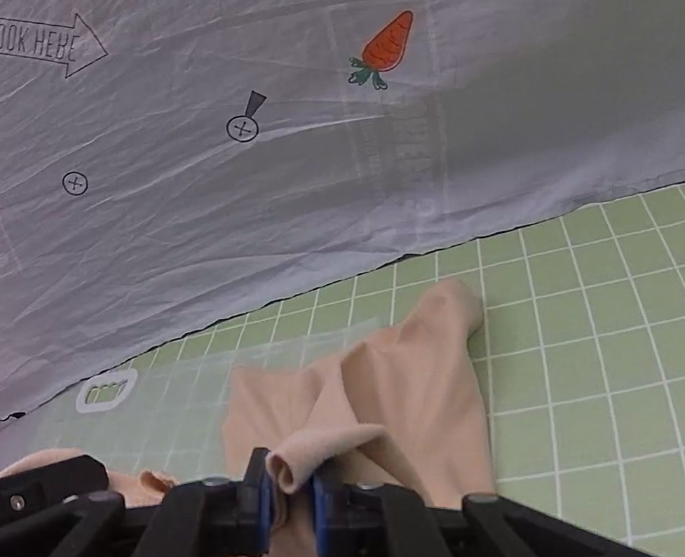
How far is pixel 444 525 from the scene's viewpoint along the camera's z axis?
8.2 cm

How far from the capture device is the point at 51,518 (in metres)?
0.071

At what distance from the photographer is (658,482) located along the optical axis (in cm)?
23.4

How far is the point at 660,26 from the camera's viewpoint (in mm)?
316

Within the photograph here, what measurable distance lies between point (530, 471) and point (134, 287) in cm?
44.5

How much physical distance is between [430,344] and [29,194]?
43.9cm

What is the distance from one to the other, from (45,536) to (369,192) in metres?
0.430

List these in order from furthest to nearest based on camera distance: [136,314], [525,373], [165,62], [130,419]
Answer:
[136,314] → [130,419] → [165,62] → [525,373]

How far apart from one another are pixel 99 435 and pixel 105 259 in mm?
191

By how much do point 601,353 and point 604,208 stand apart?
157 mm

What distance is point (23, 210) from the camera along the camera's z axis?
494mm

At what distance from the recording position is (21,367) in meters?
0.570

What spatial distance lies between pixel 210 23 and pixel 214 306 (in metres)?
0.289

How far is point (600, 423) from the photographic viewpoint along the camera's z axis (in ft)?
0.914

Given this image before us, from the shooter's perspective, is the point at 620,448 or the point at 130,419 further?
the point at 130,419

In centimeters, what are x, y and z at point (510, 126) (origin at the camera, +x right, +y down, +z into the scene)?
(14.1, -12.8, 40.8)

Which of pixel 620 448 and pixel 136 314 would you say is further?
pixel 136 314

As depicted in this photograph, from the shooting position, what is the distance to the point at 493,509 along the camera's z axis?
0.270ft

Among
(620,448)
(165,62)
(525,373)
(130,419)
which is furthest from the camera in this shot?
(130,419)

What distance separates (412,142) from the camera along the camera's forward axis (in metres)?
0.433

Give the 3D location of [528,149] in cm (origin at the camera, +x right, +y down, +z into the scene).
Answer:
(16.1, -11.3, 42.0)

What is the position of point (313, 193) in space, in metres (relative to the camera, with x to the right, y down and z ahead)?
(-0.026, -0.079, 0.480)

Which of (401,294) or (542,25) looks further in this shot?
(401,294)
